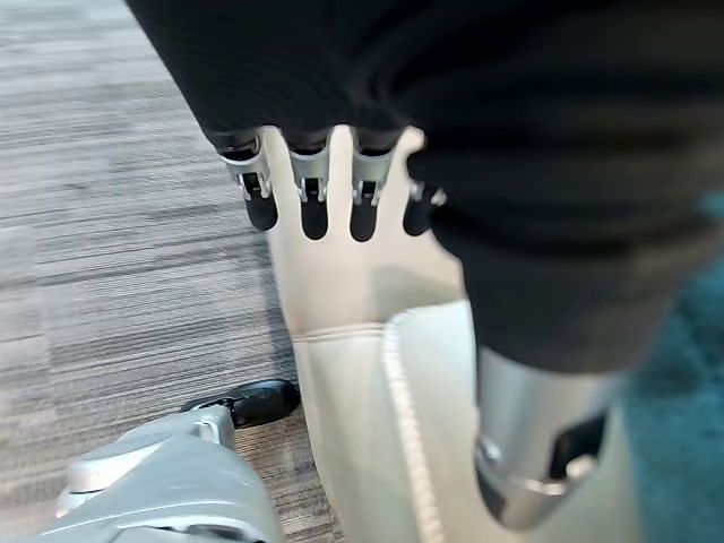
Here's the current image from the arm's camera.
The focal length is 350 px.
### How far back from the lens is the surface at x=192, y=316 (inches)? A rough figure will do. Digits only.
23

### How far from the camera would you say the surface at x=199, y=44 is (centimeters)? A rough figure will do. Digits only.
6

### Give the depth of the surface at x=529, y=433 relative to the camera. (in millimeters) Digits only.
85

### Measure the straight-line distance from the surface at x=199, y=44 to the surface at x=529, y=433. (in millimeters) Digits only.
108

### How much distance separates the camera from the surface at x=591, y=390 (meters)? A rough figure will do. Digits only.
0.07

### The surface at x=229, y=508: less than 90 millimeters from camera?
No

